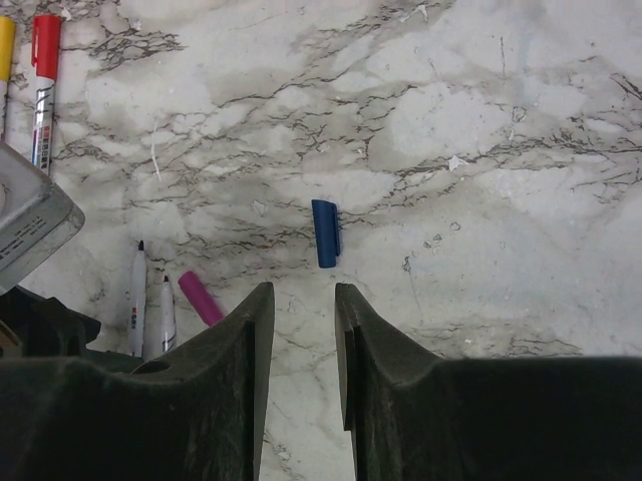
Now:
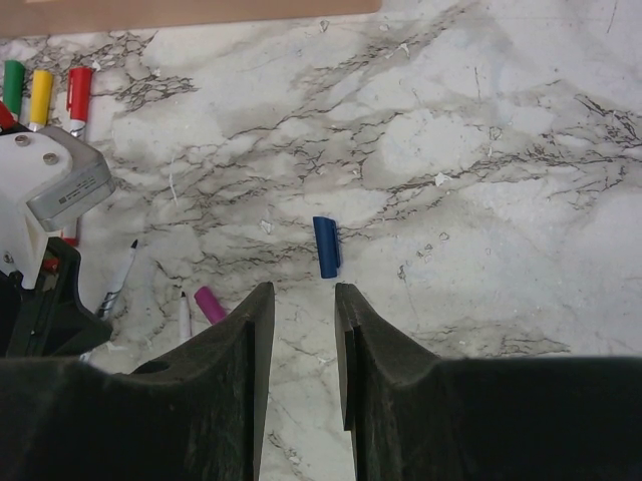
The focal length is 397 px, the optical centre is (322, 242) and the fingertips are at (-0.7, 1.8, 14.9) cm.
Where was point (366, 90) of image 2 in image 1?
[376, 58]
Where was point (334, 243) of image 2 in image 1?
[334, 229]
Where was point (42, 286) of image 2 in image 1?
out of view
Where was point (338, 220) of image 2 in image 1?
[339, 204]
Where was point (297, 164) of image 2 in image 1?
[295, 140]
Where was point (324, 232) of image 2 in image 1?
[323, 217]
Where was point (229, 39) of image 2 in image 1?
out of view
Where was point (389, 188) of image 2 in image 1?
[397, 171]
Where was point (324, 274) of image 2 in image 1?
[322, 263]
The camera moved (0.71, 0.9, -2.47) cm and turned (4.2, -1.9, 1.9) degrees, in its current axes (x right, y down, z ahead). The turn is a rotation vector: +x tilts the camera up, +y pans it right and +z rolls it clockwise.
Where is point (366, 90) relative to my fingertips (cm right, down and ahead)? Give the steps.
In image 1: (376, 58)
Lens distortion: small
Without the rotation = (376, 58) rotated by (-4.2, 1.9, -1.9) degrees = (382, 90)
Disparity in x = 382 - 366 = 16 px
Pixels from centre = 382 - 322 = 60 px
Depth = (focal length * move right - pixels from centre * move ahead) / disparity = (397 * 0.71 - 60 * (-2.47)) / 16 = (281.87 - (-148.2)) / 16 = 430.07 / 16 = 26.9 cm
Right of the camera = (x - centre x) * depth / focal length = (366 - 322) * 26.9 / 397 = 3.0 cm
Down from the camera = (y - centre y) * depth / focal length = (90 - 242) * 26.9 / 397 = -10.3 cm
Offset = (right, down, depth) - fingertips = (3.0, -10.3, 26.9) - (-0.7, 1.8, 14.9) = (3.7, -12.1, 12.0) cm
Between the fingers? no
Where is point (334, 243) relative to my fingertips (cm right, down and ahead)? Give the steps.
In image 1: (334, 229)
Lens distortion: small
Without the rotation = (334, 229) rotated by (-4.2, 1.9, -1.9) degrees = (347, 258)
Disparity in y = 258 - 243 = 15 px
Pixels from centre = 258 - 242 = 16 px
Depth = (focal length * move down - pixels from centre * move ahead) / disparity = (397 * 0.9 - 16 * (-2.47)) / 15 = (357.3 - (-39.52)) / 15 = 396.82 / 15 = 26.5 cm
Right of the camera = (x - centre x) * depth / focal length = (334 - 322) * 26.5 / 397 = 0.8 cm
Down from the camera = (y - centre y) * depth / focal length = (243 - 242) * 26.5 / 397 = 0.1 cm
Offset = (right, down, depth) - fingertips = (0.8, 0.1, 26.5) - (-0.7, 1.8, 14.9) = (1.5, -1.7, 11.6) cm
Between the fingers? no
